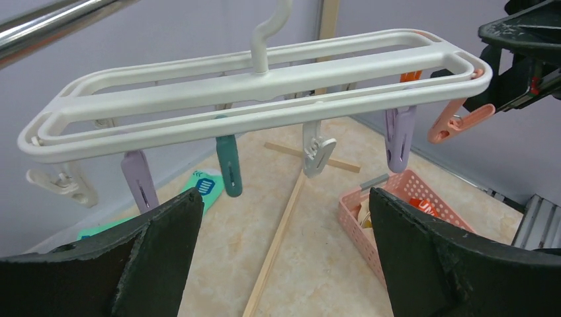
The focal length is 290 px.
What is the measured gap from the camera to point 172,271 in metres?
0.110

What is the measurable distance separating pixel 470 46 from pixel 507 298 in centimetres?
77.4

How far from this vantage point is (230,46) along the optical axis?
709 mm

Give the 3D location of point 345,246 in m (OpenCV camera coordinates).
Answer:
(0.132, 0.195, 0.631)

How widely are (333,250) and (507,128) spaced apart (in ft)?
1.737

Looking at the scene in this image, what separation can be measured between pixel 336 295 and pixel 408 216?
52.5 cm

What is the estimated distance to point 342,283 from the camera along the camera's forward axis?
577 millimetres

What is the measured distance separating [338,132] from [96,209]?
676mm

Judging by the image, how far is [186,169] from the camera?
773mm

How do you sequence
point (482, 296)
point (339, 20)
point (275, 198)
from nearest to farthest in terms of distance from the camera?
point (482, 296) → point (275, 198) → point (339, 20)

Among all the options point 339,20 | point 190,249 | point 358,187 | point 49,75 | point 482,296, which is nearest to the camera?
point 482,296

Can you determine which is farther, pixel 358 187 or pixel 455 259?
pixel 358 187

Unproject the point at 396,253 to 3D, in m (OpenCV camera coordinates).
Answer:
(0.044, 0.038, 0.113)

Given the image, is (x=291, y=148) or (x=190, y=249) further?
(x=291, y=148)

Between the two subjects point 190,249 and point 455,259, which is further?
point 190,249

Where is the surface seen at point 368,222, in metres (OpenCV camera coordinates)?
(0.188, 0.145, 0.641)

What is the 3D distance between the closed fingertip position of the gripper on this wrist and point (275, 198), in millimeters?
571

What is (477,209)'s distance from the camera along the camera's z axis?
70.8cm

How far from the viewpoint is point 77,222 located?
646 millimetres

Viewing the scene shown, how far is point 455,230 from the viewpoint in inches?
3.62

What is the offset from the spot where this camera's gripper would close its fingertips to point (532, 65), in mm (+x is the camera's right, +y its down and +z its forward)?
(240, -109, 124)

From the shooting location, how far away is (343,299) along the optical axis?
556mm

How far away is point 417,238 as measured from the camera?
95 millimetres

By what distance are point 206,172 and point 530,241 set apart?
2.565 feet

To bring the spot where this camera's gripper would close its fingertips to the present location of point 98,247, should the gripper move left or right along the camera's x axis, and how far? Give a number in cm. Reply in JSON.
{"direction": "left", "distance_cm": 4.8}

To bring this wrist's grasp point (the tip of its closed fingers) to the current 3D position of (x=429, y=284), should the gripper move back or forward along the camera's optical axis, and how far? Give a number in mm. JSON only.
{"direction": "back", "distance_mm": 62}
